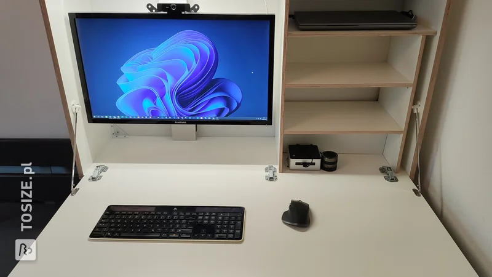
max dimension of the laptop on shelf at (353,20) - 1.2 feet
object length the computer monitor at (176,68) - 2.1 feet
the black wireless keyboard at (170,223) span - 1.4 feet
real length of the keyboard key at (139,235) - 0.4 feet
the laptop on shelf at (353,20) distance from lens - 5.6 feet
